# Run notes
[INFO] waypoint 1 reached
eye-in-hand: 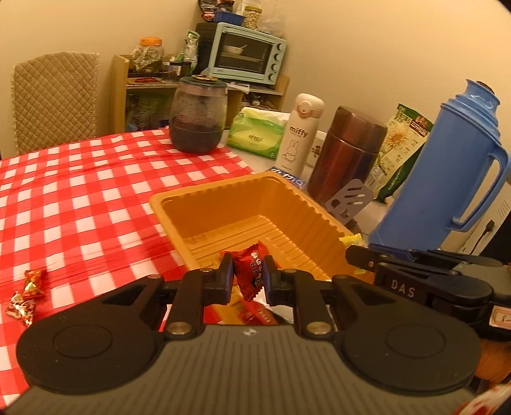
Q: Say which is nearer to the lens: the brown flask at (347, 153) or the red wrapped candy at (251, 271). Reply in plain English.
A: The nearer one is the red wrapped candy.
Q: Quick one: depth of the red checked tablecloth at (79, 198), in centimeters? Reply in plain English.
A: 31.3 cm or so.
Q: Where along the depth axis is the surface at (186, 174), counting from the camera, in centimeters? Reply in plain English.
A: Close to 43.8 cm.
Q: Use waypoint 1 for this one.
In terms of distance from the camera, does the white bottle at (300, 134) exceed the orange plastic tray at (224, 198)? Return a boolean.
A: true
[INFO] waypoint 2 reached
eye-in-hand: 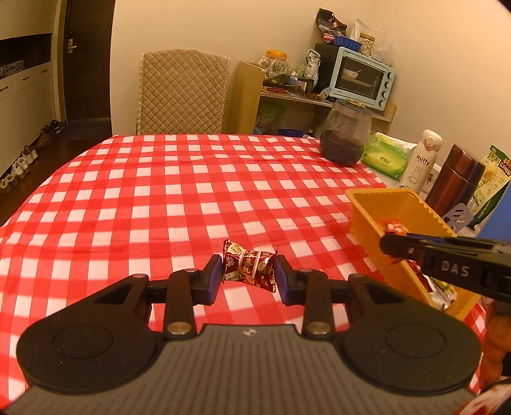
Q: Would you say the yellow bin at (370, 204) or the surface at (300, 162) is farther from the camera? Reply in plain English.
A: I think the surface at (300, 162).
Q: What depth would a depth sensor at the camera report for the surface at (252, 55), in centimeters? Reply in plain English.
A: Roughly 116.7 cm.
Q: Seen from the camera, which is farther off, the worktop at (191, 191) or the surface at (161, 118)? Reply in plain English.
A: That's the surface at (161, 118).
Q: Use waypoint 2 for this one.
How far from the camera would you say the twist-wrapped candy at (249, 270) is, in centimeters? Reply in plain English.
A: Roughly 14.8 cm.
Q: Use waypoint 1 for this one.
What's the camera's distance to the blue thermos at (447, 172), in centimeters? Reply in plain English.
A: Its depth is about 25.4 cm.
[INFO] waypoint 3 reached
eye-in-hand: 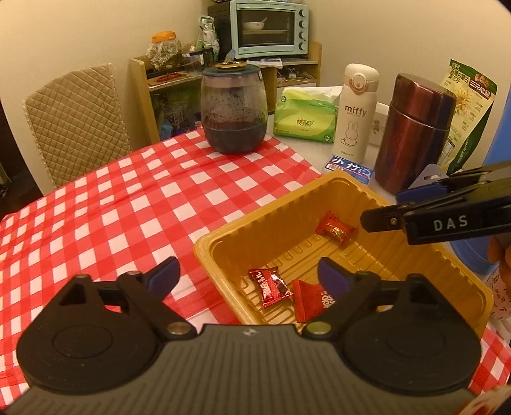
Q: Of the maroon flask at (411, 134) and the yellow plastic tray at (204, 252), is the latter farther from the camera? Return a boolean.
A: false
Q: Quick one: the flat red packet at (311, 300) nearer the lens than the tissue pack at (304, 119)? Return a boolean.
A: true
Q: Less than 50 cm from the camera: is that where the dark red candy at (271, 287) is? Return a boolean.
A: true
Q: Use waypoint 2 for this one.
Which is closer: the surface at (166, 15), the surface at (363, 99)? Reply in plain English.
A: Going with the surface at (166, 15).
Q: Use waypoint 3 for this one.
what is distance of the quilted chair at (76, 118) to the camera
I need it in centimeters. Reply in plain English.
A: Approximately 75.3 cm.
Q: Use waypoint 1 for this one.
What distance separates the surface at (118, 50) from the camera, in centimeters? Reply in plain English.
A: Roughly 90.7 cm.
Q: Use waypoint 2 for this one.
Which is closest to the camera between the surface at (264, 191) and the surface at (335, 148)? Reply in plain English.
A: The nearer one is the surface at (264, 191).
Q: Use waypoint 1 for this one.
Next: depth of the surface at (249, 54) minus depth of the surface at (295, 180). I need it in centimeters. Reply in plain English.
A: Approximately 64.5 cm.
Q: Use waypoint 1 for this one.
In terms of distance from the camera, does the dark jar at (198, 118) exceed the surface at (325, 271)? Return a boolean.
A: true
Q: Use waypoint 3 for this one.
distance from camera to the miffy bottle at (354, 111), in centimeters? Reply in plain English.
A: 35.2 cm from the camera.
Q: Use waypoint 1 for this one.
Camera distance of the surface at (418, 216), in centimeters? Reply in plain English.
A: 30.6 cm from the camera.
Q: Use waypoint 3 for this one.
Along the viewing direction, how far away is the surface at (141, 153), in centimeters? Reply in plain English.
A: 47.8 cm from the camera.
